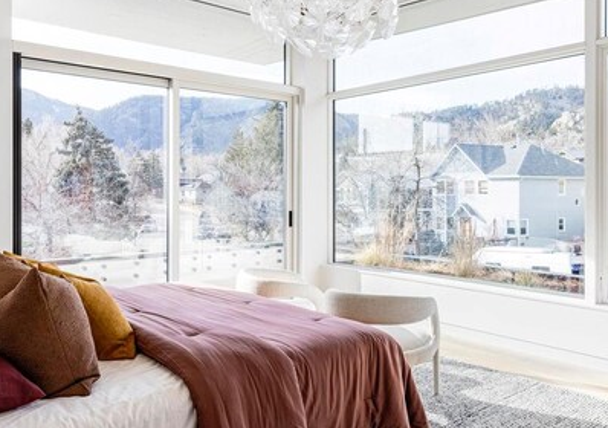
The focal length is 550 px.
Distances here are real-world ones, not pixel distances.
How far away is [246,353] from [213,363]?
15 cm

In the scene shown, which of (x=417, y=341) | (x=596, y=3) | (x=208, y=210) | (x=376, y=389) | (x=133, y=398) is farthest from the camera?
(x=208, y=210)

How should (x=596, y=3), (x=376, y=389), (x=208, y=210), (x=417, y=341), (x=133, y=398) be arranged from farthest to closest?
(x=208, y=210) → (x=596, y=3) → (x=417, y=341) → (x=376, y=389) → (x=133, y=398)

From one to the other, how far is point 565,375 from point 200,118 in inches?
142

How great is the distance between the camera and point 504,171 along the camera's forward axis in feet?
14.9

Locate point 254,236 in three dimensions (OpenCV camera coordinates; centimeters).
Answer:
(-50, 22, 547)

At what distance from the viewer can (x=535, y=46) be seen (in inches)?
171

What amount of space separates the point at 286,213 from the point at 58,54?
8.65 feet

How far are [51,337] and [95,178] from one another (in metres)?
2.80

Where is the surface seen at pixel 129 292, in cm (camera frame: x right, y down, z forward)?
(-98, 44, 303)

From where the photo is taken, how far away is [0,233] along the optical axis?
368 cm

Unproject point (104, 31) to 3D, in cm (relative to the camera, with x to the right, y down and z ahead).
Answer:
(-161, -147, 437)

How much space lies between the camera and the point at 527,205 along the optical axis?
4.41 metres

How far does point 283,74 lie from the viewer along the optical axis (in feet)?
18.6

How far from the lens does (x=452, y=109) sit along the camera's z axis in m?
4.87

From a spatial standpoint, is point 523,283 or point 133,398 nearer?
point 133,398

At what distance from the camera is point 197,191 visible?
16.4 feet

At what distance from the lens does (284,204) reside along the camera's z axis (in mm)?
5719

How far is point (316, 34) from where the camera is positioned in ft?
10.1

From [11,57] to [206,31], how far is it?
1834mm

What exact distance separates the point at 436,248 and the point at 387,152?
3.50 feet

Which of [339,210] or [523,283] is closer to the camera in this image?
[523,283]
